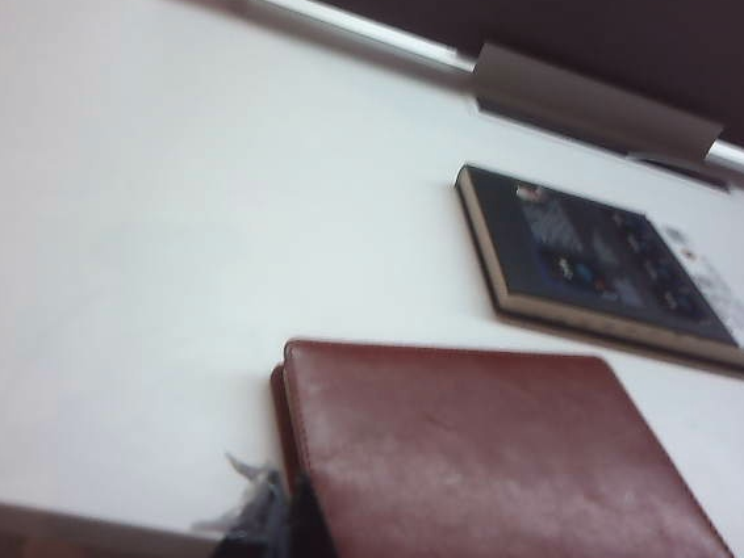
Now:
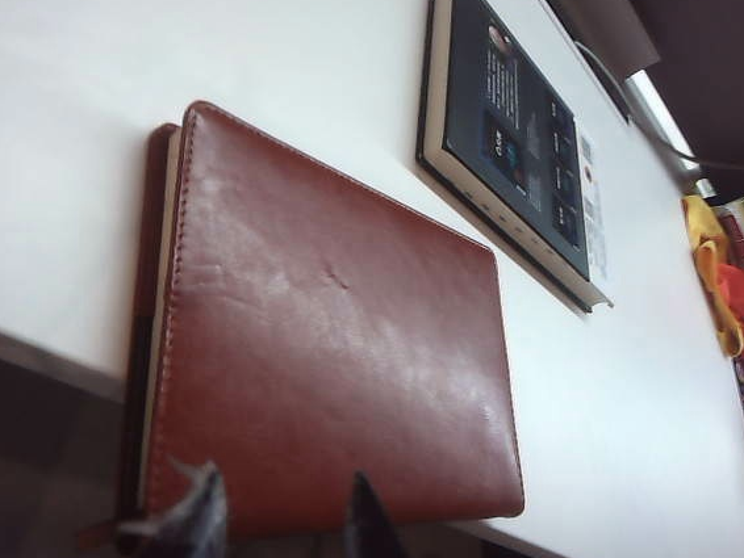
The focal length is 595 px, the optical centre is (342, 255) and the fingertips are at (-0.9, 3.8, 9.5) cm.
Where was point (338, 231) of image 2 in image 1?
[430, 389]
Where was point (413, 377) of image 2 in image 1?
[553, 488]
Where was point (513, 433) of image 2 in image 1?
[699, 514]
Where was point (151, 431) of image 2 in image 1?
out of view
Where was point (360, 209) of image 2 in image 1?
[445, 366]
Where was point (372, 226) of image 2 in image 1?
[461, 375]
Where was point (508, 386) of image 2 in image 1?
[672, 469]
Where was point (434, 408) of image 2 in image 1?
[588, 511]
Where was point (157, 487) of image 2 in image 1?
out of view
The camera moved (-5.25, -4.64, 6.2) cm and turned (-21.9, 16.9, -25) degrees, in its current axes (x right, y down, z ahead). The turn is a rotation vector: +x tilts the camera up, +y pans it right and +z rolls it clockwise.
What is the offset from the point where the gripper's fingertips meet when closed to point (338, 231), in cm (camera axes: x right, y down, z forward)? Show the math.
In image 1: (430, 389)
Lens distortion: small
With the camera's turn undone = (430, 389) rotated by (21.9, -16.9, 25) degrees = (242, 150)
Shift in x = 242 - 338 = -96 px
Pixels from centre = 242 - 342 = -100 px
Depth = (focal length × move right - pixels from centre × move ahead) / shift = (595 × (-5.25) - (-100) × 6.2) / (-96) = (-3123.75 - (-620)) / (-96) = -2503.75 / (-96) = 26.1 cm
Right of the camera = (x - centre x) × depth / focal length = (338 - 342) × 26.1 / 595 = -0.2 cm
Down from the camera = (y - centre y) × depth / focal length = (231 - 255) × 26.1 / 595 = -1.1 cm
Offset = (right, down, depth) - fingertips = (-0.2, -1.1, 26.1) - (-0.9, 3.8, 9.5) = (0.7, -4.9, 16.6) cm
Would closing now pinch that exact spot? no
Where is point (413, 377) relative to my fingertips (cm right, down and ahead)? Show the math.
In image 1: (553, 488)
Lens distortion: small
With the camera's turn undone = (553, 488) rotated by (21.9, -16.9, 25) degrees = (307, 273)
Shift in x = 307 - 413 = -106 px
Pixels from centre = 307 - 342 = -35 px
Depth = (focal length × move right - pixels from centre × move ahead) / shift = (595 × (-5.25) - (-35) × 6.2) / (-106) = (-3123.75 - (-217)) / (-106) = -2906.75 / (-106) = 27.4 cm
Right of the camera = (x - centre x) × depth / focal length = (413 - 342) × 27.4 / 595 = 3.3 cm
Down from the camera = (y - centre y) × depth / focal length = (377 - 255) × 27.4 / 595 = 5.6 cm
Offset = (right, down, depth) - fingertips = (3.3, 5.6, 27.4) - (-0.9, 3.8, 9.5) = (4.2, 1.8, 17.9) cm
Would closing now pinch that exact spot? no
